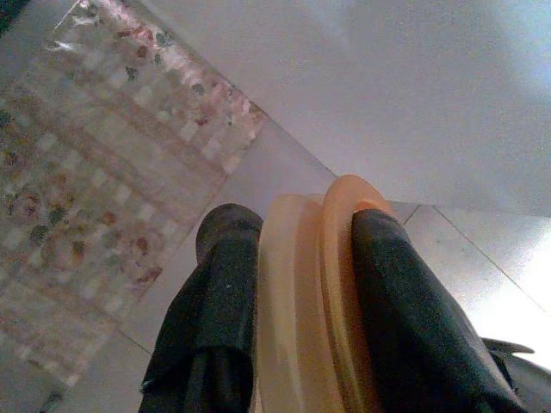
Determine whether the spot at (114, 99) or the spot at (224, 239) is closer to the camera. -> The spot at (224, 239)
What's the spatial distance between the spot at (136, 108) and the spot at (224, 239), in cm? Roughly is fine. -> 63cm
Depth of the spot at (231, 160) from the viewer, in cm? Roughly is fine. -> 65cm
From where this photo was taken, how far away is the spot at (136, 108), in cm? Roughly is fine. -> 62cm
